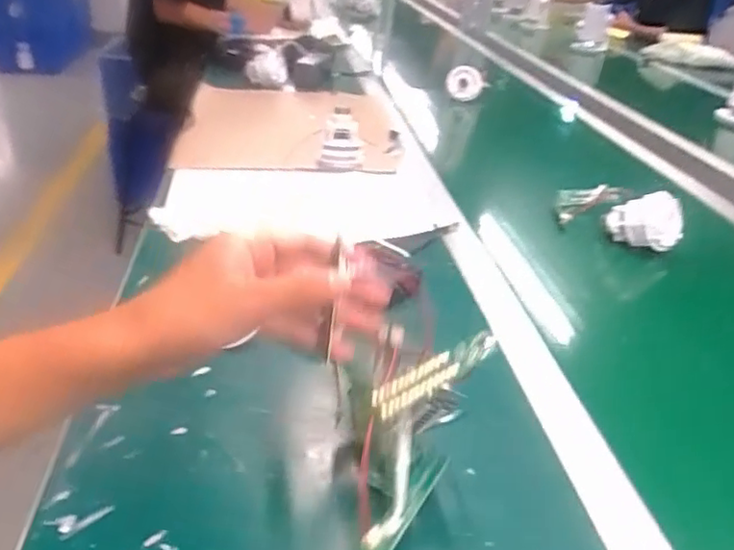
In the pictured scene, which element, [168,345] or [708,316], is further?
[708,316]

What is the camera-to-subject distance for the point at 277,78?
4.019 feet

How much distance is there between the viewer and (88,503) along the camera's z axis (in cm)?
38.6

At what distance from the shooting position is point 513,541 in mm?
387

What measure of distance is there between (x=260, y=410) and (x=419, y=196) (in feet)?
1.67

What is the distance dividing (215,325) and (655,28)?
1.81 m

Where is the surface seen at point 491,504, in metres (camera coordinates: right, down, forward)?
(0.080, 0.148, 0.412)

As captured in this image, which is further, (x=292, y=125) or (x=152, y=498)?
(x=292, y=125)

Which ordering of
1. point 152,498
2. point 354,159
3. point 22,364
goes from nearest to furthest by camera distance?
point 22,364, point 152,498, point 354,159

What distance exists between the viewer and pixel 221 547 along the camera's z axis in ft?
1.22

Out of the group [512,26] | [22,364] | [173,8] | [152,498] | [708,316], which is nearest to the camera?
[22,364]

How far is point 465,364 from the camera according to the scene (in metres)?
0.37

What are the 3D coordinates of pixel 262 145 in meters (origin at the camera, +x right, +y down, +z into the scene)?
(-0.198, -0.244, 1.200)

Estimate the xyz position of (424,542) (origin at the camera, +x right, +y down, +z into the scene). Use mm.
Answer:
(35, 161, 383)

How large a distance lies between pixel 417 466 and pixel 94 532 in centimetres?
19.5

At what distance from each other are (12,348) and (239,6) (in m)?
1.76

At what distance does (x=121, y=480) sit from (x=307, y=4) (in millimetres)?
1551

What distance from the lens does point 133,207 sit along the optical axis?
6.744ft

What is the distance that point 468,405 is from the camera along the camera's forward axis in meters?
0.48

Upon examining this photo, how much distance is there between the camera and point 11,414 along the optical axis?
0.34 metres

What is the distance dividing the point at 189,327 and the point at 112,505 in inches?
5.20

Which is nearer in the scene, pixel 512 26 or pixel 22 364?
pixel 22 364

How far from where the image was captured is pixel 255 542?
37.7cm
